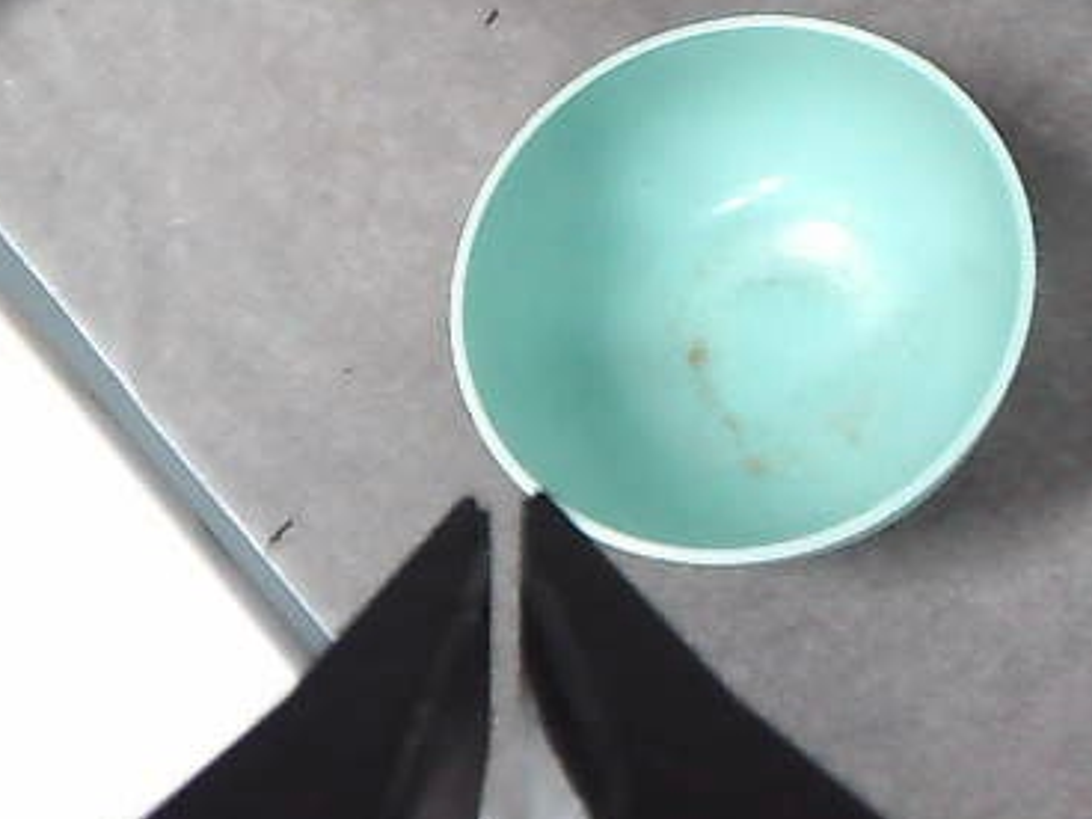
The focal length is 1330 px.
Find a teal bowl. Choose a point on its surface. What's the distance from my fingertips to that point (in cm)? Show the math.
Where the fingertips would meet: at (509, 540), depth ≈ 12.3 cm
Teal bowl: at (743, 289), depth ≈ 32.8 cm
Forward = object depth - fingertip depth = 32.8 - 12.3 = 20.5 cm
Right of the fingertips ≈ 5.9 cm
Down from the fingertips ≈ -1.2 cm
Distance = √(forward² + right² + down²) = √(20.5² + 5.9² + (-1.2)²) = 21.4 cm
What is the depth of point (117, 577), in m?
0.364
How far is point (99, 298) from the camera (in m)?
0.408
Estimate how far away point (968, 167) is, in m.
0.288
